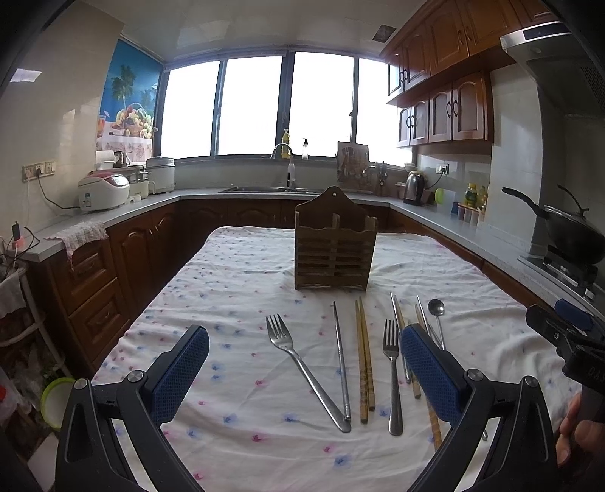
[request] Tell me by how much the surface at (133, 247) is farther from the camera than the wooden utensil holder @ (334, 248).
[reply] Roughly 529 millimeters
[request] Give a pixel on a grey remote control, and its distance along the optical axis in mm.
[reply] I don't see a grey remote control.
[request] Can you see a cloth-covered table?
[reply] Yes
